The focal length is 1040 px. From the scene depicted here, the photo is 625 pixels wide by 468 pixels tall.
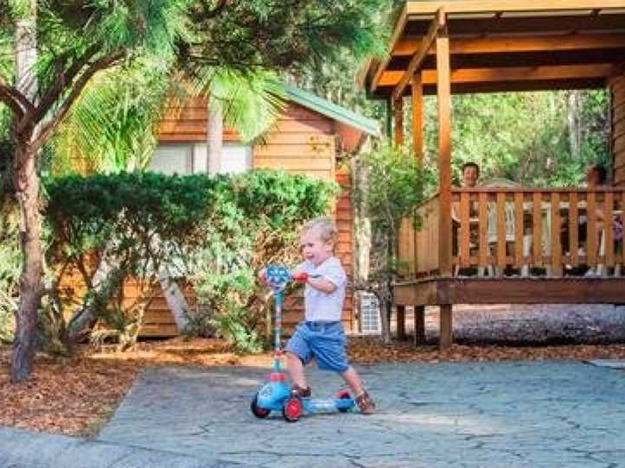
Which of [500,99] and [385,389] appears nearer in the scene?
[385,389]

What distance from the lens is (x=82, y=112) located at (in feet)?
42.9

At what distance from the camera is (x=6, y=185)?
26.8ft

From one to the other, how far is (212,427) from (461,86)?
1061cm

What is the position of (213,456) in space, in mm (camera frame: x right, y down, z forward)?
(-473, 1058, 4955)

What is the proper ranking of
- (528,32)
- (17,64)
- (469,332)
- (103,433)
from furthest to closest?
(469,332), (528,32), (17,64), (103,433)

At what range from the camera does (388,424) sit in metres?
6.07

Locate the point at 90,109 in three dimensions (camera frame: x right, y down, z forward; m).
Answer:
(-2.79, -1.57, 13.06)

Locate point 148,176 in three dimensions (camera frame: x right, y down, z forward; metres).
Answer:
(-1.54, -0.54, 9.74)

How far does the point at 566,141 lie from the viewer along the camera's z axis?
3675 cm

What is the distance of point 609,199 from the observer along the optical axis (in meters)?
11.1

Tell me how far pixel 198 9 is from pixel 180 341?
19.0ft

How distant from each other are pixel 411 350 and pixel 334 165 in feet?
17.4

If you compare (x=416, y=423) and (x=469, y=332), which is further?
(x=469, y=332)

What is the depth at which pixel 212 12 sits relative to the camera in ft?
25.2

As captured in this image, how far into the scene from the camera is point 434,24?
11.1 meters

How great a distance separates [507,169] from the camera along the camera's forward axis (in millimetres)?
36753

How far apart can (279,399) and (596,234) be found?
228 inches

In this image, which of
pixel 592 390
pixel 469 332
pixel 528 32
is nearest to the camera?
pixel 592 390

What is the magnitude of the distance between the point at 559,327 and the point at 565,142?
22.7 m

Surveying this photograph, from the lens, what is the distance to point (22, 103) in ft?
25.6

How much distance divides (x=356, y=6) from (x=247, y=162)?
831 cm
